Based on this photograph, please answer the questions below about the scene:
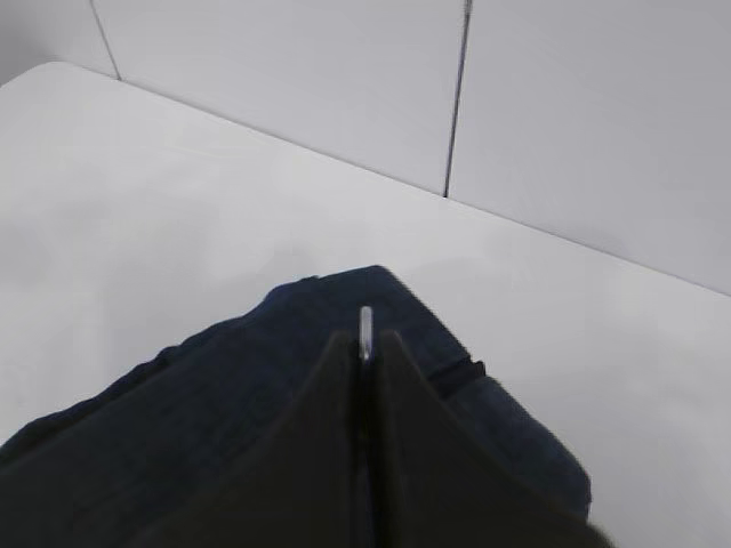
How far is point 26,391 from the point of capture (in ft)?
1.292

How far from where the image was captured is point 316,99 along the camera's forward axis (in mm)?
517

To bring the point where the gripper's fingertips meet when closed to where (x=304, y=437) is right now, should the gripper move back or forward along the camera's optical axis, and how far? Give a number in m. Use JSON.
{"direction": "back", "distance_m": 0.042}

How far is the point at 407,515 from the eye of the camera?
61mm

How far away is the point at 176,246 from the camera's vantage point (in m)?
0.483

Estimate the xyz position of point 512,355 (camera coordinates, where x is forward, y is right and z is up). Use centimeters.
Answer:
(39.4, 10.1, -7.2)

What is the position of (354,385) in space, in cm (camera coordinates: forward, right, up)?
(9.5, -0.2, -2.2)

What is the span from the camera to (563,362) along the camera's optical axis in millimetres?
389

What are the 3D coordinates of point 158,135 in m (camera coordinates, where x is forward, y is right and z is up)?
(0.593, -0.221, 0.124)

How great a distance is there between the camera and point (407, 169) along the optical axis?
51.6 centimetres

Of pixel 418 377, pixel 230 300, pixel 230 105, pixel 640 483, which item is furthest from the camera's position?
pixel 230 105

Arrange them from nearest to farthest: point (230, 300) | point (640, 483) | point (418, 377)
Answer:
point (418, 377) → point (640, 483) → point (230, 300)

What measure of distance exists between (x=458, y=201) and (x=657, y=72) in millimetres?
197

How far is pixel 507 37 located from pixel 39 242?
421mm

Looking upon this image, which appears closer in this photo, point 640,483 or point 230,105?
point 640,483

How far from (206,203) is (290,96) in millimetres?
129

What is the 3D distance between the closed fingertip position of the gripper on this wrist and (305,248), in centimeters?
35.6

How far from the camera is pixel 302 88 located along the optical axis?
518 mm

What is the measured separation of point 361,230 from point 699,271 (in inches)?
10.37

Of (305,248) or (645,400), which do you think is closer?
(645,400)

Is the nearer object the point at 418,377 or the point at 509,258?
the point at 418,377

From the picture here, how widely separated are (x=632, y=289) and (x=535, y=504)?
40.7 centimetres

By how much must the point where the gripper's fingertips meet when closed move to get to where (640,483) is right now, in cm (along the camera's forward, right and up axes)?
(21.1, 16.1, -11.0)

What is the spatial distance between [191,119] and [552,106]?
15.22 inches

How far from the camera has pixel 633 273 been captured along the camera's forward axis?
0.438 meters

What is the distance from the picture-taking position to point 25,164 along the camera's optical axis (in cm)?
57.1

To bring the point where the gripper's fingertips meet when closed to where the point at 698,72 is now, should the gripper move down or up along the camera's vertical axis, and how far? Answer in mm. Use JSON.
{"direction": "up", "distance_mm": 133}
